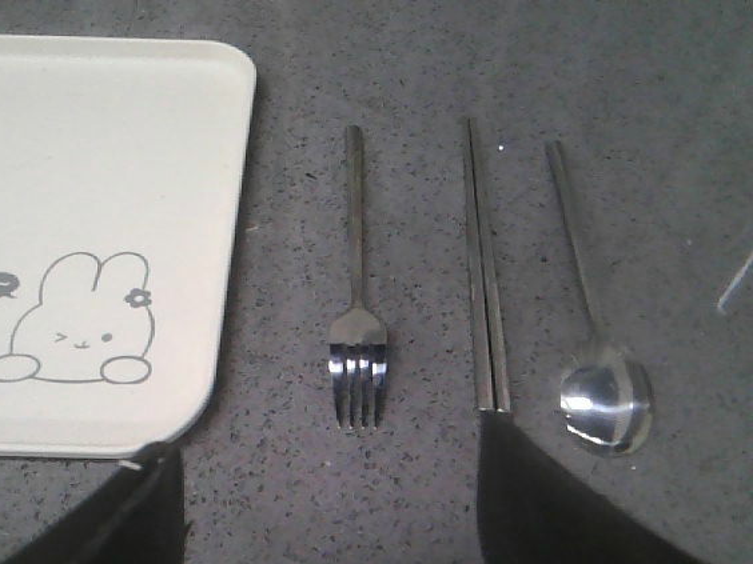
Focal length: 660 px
Would advancing the gripper 11 cm along its pointing direction carry the fingertips beyond the point level with the white plate at (72, 166)? (Y/N)
N.

In the image, is the white plate at (72, 166) up or down from the spoon at (606, 392)?
up

which way do i move the gripper sideways to line up with the spoon at (606, 392)?
right

Which side of the frame must the white plate at (72, 166) be shifted toward so it is in line with the gripper?
right

